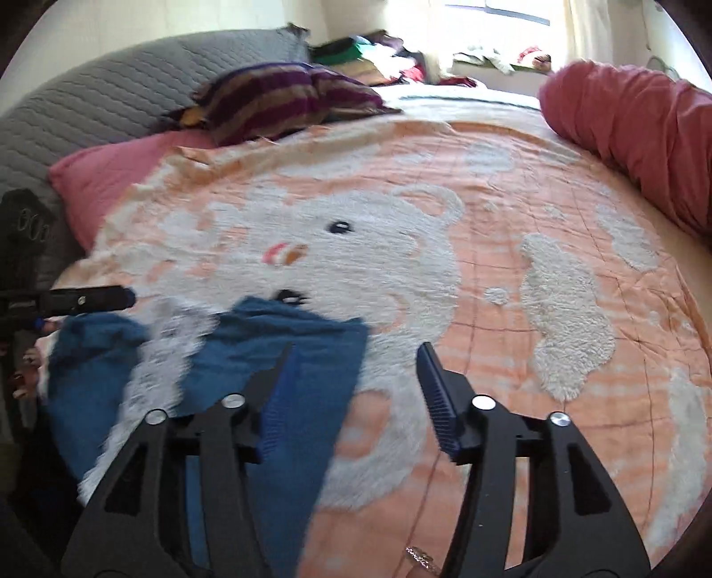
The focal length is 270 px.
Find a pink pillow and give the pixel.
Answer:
[116,174]

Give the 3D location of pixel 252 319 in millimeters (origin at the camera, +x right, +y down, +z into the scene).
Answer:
(-74, 26, 183)

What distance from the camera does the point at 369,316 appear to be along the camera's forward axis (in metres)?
0.206

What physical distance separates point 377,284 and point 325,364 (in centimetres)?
9.6

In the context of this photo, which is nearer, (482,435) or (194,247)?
(482,435)

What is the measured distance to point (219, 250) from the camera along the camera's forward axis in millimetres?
318

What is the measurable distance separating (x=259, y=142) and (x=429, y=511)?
680 mm

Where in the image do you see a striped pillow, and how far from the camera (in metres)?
(276, 98), 0.582 metres

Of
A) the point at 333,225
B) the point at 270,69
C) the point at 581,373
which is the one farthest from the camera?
the point at 270,69

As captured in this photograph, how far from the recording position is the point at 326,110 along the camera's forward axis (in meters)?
0.684

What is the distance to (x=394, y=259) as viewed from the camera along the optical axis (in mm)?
252

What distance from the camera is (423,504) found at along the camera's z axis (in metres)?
0.103

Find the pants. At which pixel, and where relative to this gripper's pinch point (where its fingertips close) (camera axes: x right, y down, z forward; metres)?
(276,329), offset (-0.054, -0.006, 0.047)

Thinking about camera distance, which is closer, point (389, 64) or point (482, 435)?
point (482, 435)

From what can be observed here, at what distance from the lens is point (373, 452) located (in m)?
0.130

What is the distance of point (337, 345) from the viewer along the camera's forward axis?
0.163m

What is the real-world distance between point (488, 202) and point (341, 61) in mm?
1742

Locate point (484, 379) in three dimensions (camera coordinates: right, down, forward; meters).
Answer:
(0.082, 0.061, 0.153)

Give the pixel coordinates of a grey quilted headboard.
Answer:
(111, 102)

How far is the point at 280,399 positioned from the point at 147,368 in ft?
0.486

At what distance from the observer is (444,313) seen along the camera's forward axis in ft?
0.654
